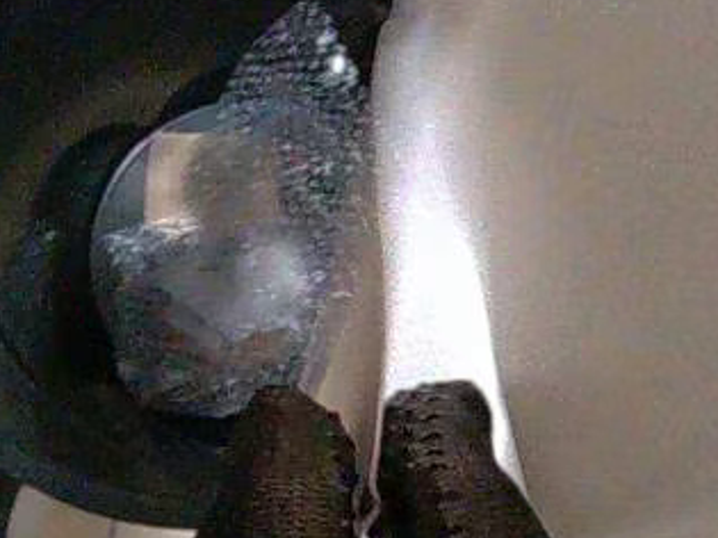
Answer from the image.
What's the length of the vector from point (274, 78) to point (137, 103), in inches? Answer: I'd say 4.0 in.
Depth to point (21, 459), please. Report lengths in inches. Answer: Looks like 11.5 in.
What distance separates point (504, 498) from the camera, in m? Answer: Its depth is about 0.074 m.
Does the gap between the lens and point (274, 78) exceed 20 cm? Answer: Yep
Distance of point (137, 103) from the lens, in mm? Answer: 514 mm or so.
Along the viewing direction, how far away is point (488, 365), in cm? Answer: I'd say 10.4 cm.
